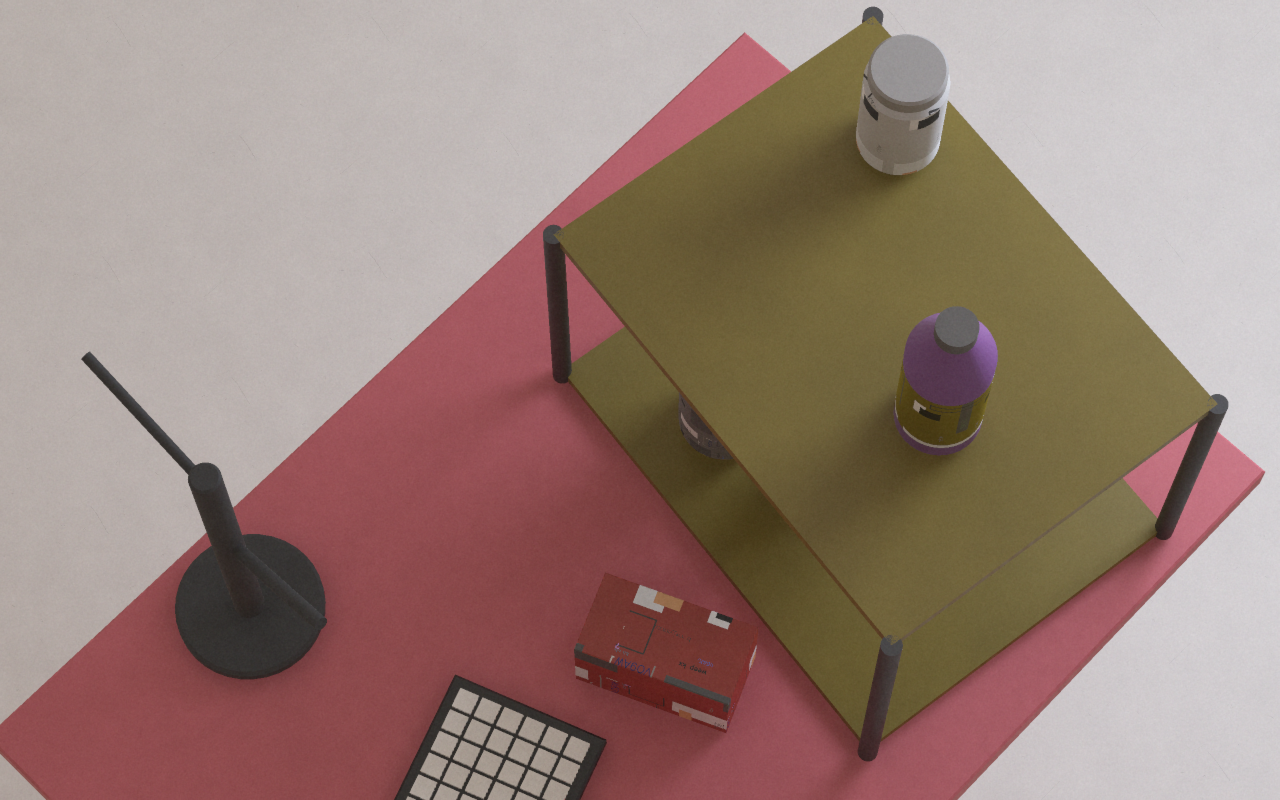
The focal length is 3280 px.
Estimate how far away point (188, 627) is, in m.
2.577
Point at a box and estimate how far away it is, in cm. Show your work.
Pixel: (665, 652)
Opposite edges: (585, 623), (745, 681)
Size in pixels = sqrt((745 - 585)**2 + (681 - 623)**2) = 170 px
Physical size ~ 13.0 cm
Depth = focal length * physical size / size in pixels = 3280 * 13.0 / 170 = 250.8 cm
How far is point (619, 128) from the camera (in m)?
3.807
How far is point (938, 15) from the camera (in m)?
3.862
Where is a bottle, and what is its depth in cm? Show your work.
Pixel: (945, 381)
Opposite edges: (901, 369), (989, 391)
Size in pixels = sqrt((989 - 901)**2 + (391 - 369)**2) = 91 px
Physical size ~ 6.3 cm
Depth = focal length * physical size / size in pixels = 3280 * 6.3 / 91 = 227.1 cm
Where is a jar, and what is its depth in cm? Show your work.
Pixel: (903, 104)
Opposite edges: (861, 97), (945, 111)
Size in pixels = sqrt((945 - 861)**2 + (111 - 97)**2) = 85 px
Physical size ~ 6.1 cm
Depth = focal length * physical size / size in pixels = 3280 * 6.1 / 85 = 235.4 cm
